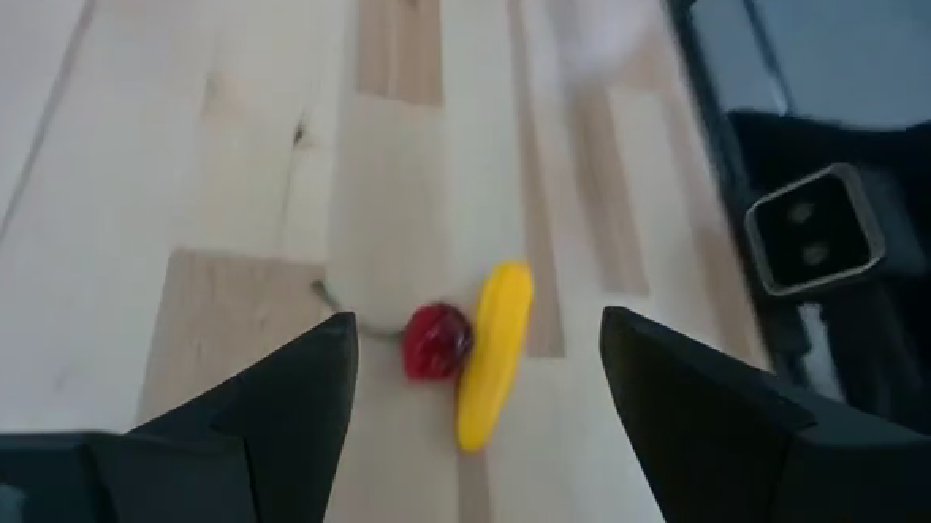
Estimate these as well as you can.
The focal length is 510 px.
Distance from the fingertips to the dark red berry: 2 inches.
